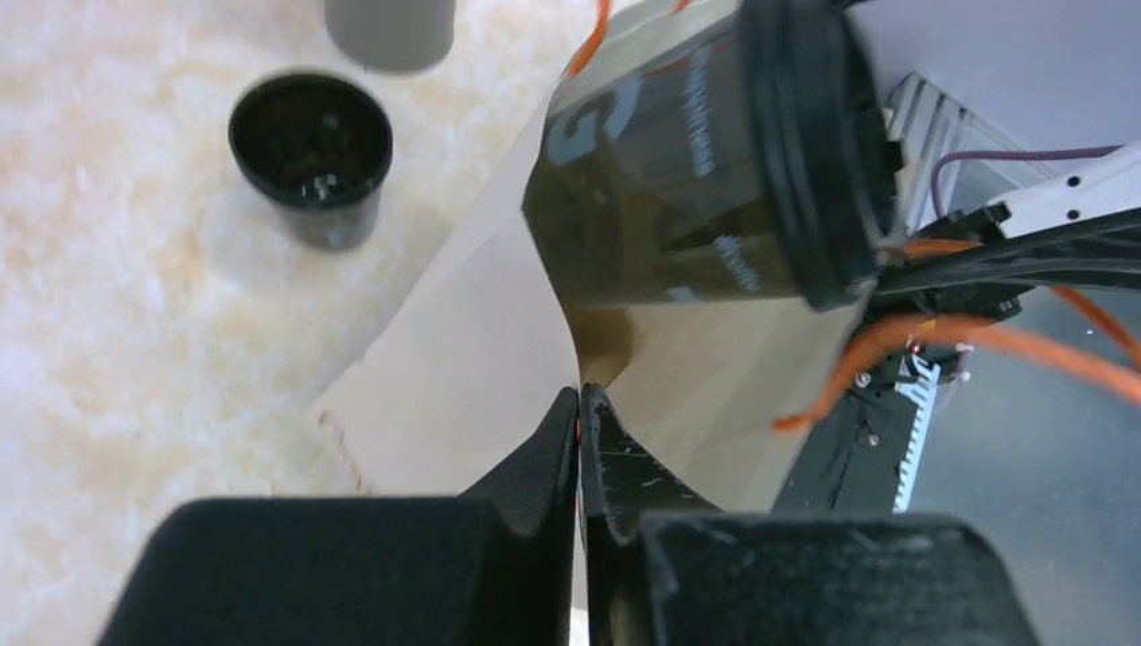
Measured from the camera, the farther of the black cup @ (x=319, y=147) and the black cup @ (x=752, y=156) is the black cup @ (x=319, y=147).
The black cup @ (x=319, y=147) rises 9.9 cm from the table.
